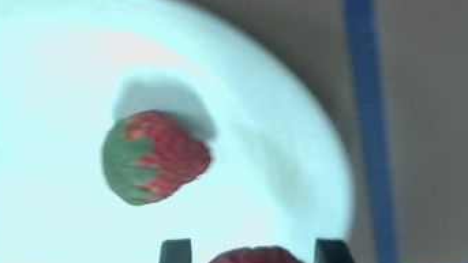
Looking at the strawberry at (152, 154), how wide is it?
roughly 3.1 cm

Estimate how far from the lens the plate is.
roughly 27.0 cm

